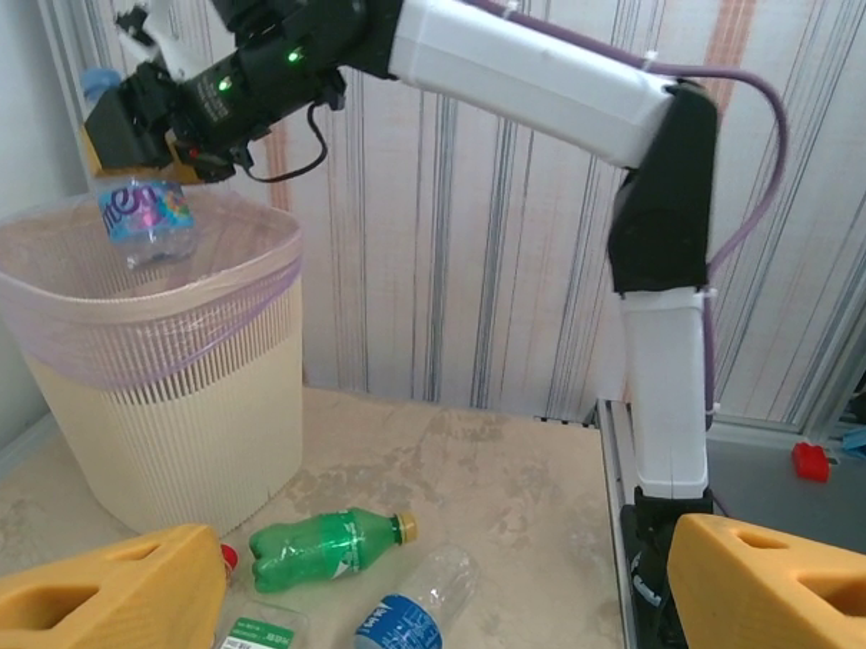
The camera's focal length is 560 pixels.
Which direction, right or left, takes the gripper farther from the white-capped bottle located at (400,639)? right
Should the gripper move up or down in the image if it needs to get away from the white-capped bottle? up
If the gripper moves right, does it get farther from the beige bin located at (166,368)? yes
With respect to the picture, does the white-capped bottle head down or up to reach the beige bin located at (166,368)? up
